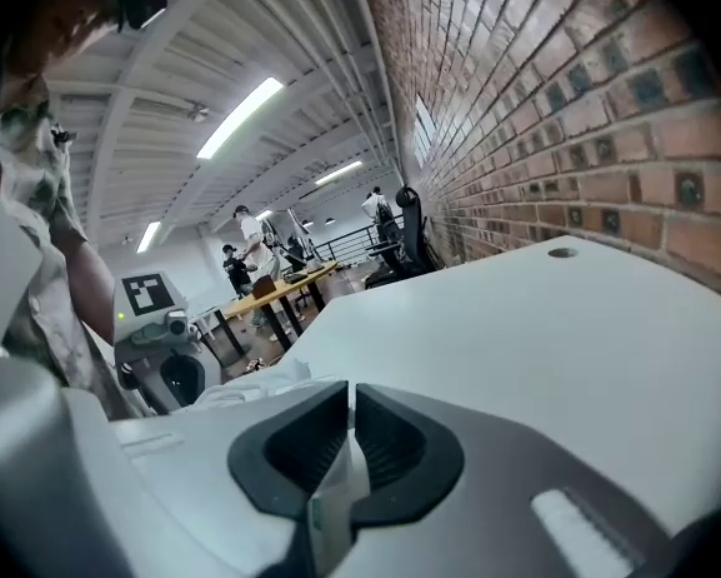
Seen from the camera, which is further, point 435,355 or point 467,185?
point 467,185

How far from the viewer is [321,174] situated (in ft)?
13.554

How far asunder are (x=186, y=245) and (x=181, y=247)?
141mm

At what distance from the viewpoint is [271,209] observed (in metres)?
4.699

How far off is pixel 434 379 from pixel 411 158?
2.828m

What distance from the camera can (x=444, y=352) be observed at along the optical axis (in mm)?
172

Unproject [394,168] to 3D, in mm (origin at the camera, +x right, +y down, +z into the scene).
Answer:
(810, -2838, 3980)

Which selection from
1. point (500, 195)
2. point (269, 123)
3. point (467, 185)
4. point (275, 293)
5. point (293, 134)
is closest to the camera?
point (500, 195)

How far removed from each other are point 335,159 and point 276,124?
199.4 cm

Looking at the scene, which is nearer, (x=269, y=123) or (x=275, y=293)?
(x=275, y=293)

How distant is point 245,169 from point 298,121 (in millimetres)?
1455

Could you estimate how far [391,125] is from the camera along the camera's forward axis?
2568 mm

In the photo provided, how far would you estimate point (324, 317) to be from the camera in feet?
1.252

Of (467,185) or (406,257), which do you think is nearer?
(467,185)

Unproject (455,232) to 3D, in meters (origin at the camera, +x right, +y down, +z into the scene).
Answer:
(0.760, -0.454, 1.392)

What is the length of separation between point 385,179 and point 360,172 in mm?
622

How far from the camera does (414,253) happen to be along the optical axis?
4.600 ft

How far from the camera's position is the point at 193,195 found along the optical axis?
8.015 feet

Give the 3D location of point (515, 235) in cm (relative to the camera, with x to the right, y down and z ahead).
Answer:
(52.7, -18.1, 52.9)

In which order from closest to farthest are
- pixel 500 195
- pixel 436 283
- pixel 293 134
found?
pixel 436 283, pixel 500 195, pixel 293 134

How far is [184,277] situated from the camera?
3.452 meters

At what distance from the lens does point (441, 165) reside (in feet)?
3.642

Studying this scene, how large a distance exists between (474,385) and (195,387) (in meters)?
0.263
